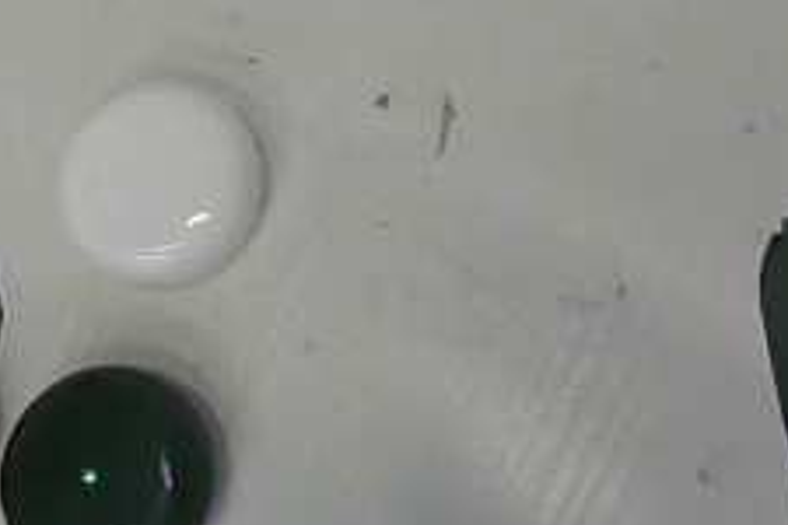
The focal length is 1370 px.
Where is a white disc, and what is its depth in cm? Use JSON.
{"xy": [162, 183], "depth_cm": 31.7}
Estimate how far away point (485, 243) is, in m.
0.32
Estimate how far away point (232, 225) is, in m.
0.32
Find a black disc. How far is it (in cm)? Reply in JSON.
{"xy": [110, 481], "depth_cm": 29.4}
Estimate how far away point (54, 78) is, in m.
0.35
